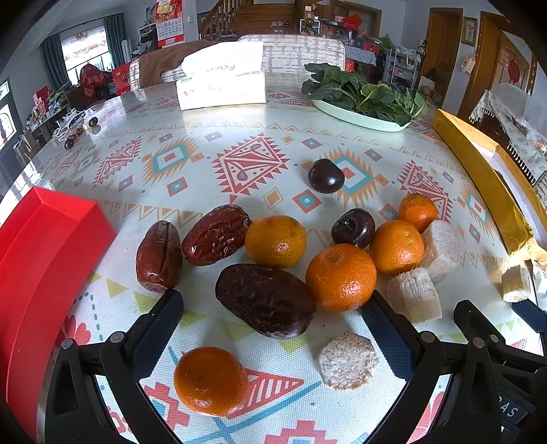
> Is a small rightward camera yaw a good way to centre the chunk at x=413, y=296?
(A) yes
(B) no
(A)
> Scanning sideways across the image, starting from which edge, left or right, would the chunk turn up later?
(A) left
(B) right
(A)
